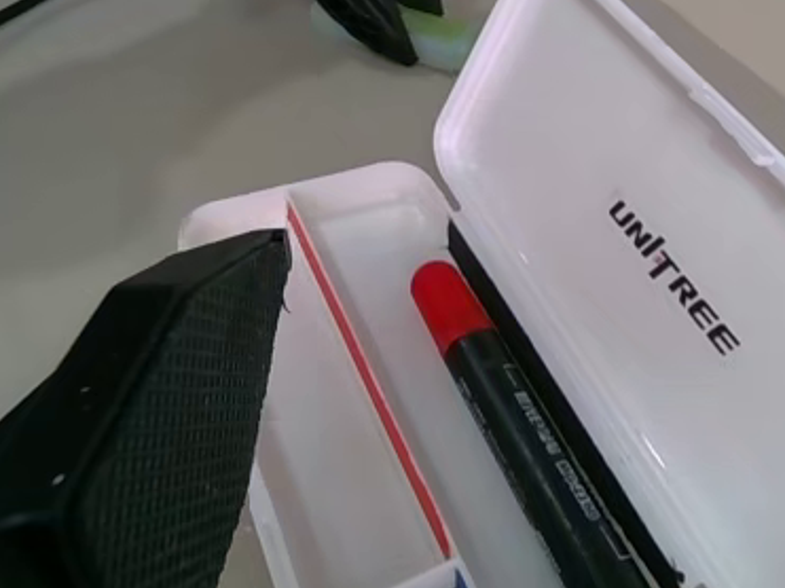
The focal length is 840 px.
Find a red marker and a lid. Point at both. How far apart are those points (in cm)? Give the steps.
Red marker: pixel (608, 586), depth ≈ 19.9 cm
Lid: pixel (678, 273), depth ≈ 21.7 cm
Gap across the image ≈ 7.6 cm
Depth gap = 21.7 - 19.9 = 1.8 cm
Distance = √(gap across the image² + depth gap²) = √(7.6² + 1.8²) = 7.8 cm
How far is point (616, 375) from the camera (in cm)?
23.3
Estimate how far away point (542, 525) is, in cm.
21.4
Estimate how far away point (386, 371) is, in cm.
24.9
